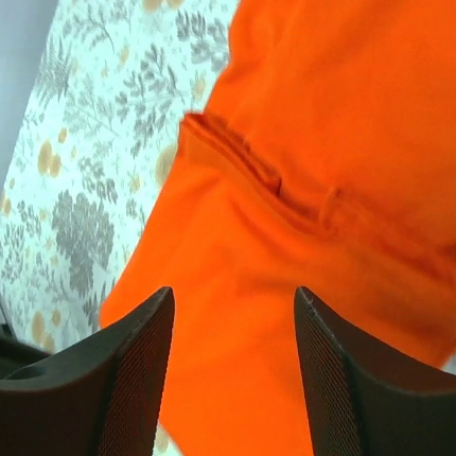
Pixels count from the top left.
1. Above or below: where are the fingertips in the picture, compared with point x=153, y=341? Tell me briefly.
The fingertips appear above point x=153, y=341 in the picture.
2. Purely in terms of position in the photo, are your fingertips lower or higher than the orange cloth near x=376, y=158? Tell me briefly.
In the photo, the fingertips appear lower than the orange cloth near x=376, y=158.
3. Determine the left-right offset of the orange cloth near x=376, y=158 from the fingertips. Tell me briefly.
7.4cm right.
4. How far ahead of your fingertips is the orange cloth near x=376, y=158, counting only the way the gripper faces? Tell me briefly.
Roughly 9.2cm.
